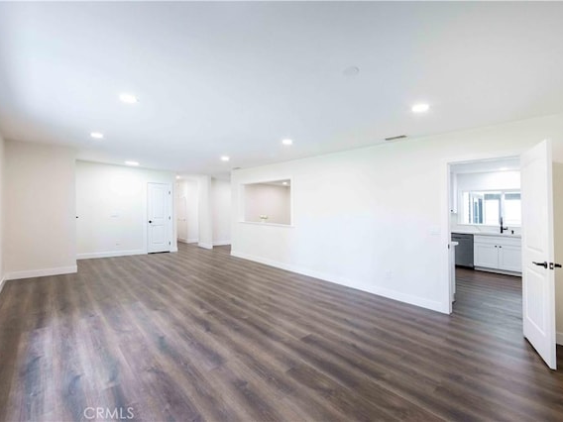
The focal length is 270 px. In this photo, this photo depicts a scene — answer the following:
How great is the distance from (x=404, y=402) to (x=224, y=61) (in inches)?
115

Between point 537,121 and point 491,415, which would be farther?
point 537,121

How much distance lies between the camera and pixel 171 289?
15.6ft

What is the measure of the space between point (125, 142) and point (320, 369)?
4.72m

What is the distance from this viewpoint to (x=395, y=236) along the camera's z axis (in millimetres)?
4328

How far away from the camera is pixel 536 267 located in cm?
268

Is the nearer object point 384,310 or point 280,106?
point 280,106

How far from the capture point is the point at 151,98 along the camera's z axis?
9.43 ft

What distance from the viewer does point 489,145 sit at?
339cm

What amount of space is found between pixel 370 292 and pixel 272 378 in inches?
110

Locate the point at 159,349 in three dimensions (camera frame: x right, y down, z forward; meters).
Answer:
(-1.22, 1.39, 2.78)

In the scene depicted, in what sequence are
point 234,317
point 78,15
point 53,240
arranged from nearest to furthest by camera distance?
point 78,15, point 234,317, point 53,240

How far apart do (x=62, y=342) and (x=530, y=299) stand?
4979mm

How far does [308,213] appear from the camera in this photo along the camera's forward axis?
19.2 ft

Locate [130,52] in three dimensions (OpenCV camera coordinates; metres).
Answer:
(-1.09, -1.15, 2.02)

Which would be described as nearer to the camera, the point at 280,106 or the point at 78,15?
the point at 78,15

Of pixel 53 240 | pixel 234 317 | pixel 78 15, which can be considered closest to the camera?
pixel 78 15

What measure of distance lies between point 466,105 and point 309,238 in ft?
12.2

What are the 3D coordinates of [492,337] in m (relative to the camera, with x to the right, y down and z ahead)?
(2.36, 1.41, 2.96)

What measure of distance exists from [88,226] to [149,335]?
5895mm

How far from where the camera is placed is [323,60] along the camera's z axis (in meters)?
2.07

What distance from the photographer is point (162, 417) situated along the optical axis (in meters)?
1.87

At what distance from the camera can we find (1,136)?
470 cm
